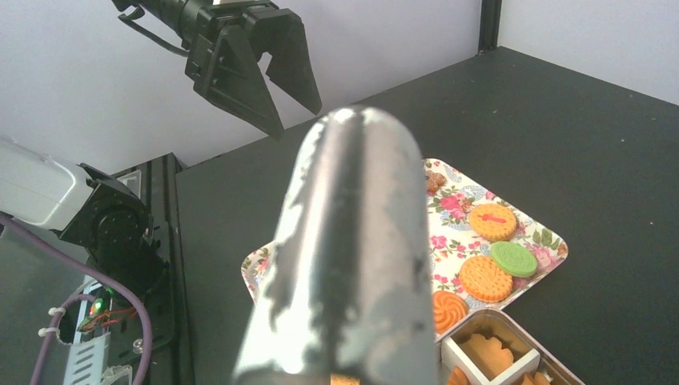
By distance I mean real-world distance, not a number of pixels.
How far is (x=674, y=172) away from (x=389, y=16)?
1.686 feet

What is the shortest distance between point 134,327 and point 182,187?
0.260 m

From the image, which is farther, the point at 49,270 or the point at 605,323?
the point at 49,270

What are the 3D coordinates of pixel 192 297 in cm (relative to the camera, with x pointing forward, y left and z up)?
(40.1, 16.6, -12.1)

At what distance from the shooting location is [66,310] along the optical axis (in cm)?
41.7

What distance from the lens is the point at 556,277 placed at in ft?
1.094

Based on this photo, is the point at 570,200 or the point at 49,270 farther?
the point at 49,270

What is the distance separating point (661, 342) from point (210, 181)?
1.859 ft

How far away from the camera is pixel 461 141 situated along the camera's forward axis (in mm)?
520

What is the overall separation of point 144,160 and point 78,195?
1.229ft

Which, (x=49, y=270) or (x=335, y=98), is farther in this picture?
(x=335, y=98)

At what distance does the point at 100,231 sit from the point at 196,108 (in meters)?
0.369

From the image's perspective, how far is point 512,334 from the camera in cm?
26.5

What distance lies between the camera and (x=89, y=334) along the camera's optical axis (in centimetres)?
38.8

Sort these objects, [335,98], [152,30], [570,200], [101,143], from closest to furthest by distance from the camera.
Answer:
1. [570,200]
2. [152,30]
3. [101,143]
4. [335,98]

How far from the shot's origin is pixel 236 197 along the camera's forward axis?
522 millimetres

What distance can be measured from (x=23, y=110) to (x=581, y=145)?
2.722 feet

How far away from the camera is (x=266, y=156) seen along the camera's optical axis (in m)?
0.590

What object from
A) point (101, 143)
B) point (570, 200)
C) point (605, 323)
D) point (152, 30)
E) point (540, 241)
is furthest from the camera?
point (101, 143)

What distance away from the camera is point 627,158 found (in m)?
0.430

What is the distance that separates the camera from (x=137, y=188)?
0.590 metres

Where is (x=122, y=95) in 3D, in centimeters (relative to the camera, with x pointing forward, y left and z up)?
(57.8, 35.9, 16.5)

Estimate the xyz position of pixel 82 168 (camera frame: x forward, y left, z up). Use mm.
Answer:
(338, 249, 24)
